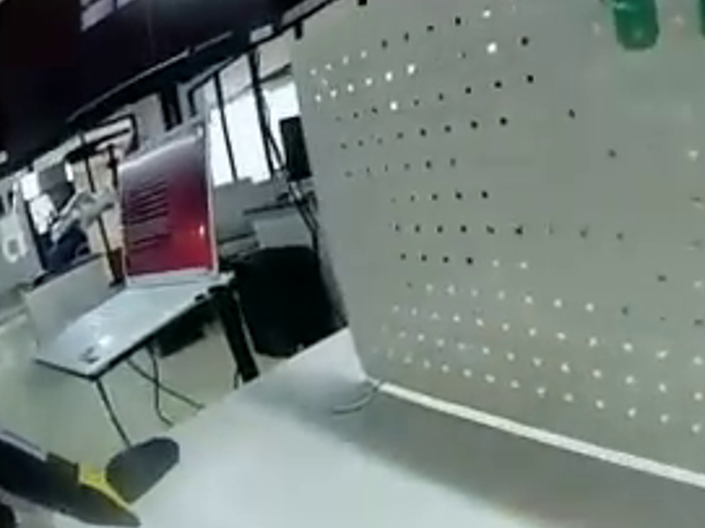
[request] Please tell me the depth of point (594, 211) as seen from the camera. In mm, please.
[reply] The depth is 316 millimetres.
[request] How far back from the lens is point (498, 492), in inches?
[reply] Around 14.6 inches.
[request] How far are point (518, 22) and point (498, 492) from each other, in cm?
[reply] Roughly 33.1 centimetres in a straight line.
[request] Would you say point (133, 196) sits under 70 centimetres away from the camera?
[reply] nope
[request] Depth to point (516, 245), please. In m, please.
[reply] About 0.375 metres from the camera.
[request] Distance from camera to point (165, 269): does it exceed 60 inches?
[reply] nope
